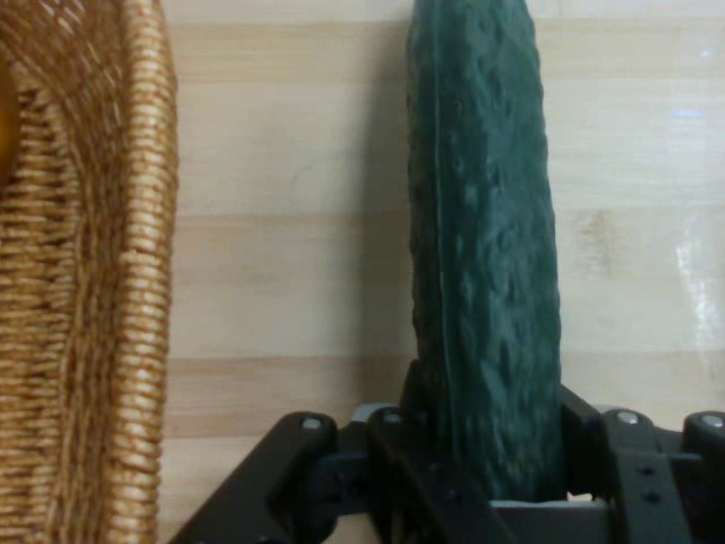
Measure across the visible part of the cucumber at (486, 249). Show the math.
Real size ≈ 3.2 cm
Edge pixels: (411, 253), (555, 246)
Apparent size = √((555 - 411)² + (253 - 246)²) = 144 px
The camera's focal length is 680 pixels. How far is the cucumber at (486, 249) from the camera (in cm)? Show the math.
Distance = focal length × real size / apparent size = 680 × 3.2 / 144 = 15.1 cm
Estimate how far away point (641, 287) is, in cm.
22.4
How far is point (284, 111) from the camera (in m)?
0.237
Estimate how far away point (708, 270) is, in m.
0.226
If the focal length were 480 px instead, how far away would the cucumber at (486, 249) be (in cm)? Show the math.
Distance = focal length × real size / apparent size = 480 × 3.2 / 144 = 10.7 cm
